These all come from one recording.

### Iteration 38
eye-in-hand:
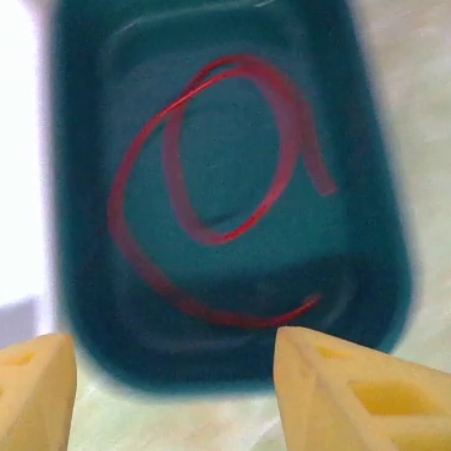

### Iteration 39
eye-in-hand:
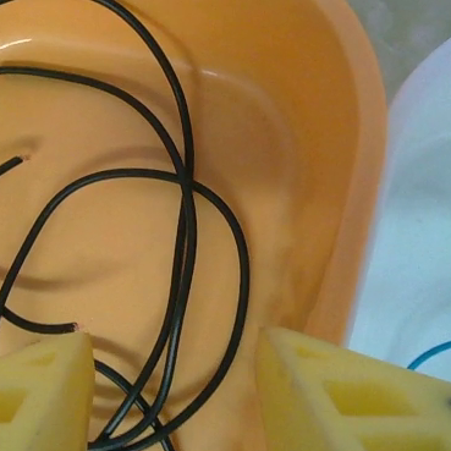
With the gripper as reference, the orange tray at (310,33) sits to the right.
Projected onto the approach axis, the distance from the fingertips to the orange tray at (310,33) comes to 0.047 meters.
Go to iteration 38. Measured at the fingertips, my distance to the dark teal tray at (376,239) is 0.177 meters.
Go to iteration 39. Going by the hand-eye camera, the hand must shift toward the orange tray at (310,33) up.
